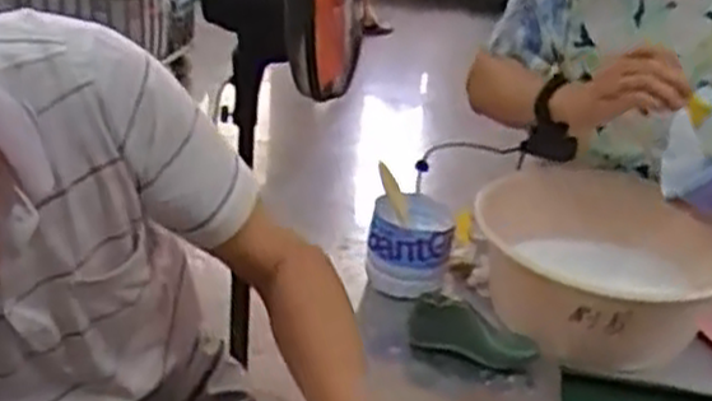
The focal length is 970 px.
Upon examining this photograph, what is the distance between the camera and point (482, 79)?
4.496 feet

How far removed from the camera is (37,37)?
2.642 feet

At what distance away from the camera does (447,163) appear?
4.616ft

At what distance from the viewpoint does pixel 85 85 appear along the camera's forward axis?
0.807 meters

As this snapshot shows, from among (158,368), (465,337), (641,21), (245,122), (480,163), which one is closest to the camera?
(158,368)

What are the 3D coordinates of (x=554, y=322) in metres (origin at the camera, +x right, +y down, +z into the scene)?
(0.227, 0.140, 1.112)

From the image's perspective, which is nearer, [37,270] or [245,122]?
[37,270]

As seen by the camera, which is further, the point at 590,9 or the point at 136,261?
the point at 590,9

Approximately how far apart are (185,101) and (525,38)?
1.954 feet

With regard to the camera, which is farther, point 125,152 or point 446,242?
point 446,242

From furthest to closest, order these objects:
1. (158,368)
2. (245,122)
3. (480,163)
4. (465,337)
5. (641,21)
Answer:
(245,122) > (480,163) > (641,21) > (465,337) > (158,368)

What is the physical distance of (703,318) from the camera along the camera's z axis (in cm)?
111.3

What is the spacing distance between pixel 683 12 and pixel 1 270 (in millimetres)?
866

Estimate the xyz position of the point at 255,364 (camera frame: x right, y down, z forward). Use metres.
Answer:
(-0.236, 0.386, 2.252)

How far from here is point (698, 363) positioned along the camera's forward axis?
1144 millimetres

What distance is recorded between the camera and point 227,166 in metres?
0.849

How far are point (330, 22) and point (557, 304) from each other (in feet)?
1.783

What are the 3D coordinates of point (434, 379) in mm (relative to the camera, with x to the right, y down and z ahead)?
(88, 201, 1083)

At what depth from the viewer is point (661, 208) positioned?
3.759 feet

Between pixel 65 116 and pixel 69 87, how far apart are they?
0.082 feet

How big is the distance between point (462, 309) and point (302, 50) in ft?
1.880

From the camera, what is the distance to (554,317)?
1116 millimetres

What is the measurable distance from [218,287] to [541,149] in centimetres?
122.2
